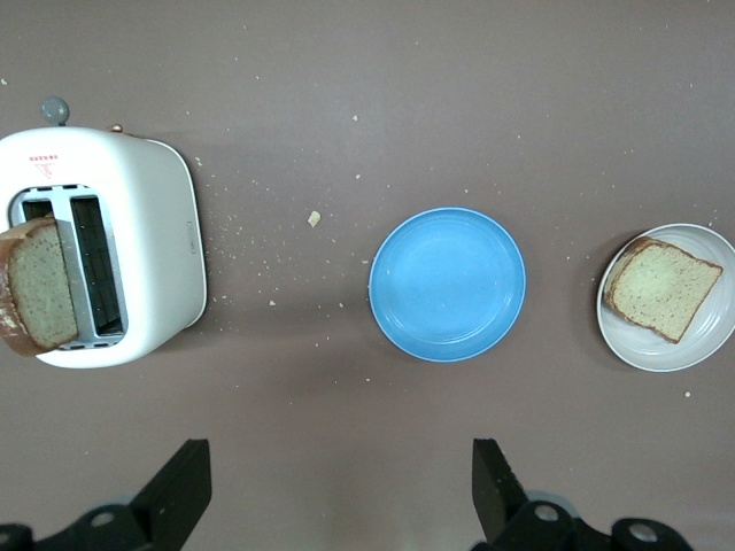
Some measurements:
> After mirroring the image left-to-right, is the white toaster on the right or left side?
Right
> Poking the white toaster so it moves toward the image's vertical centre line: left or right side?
Left
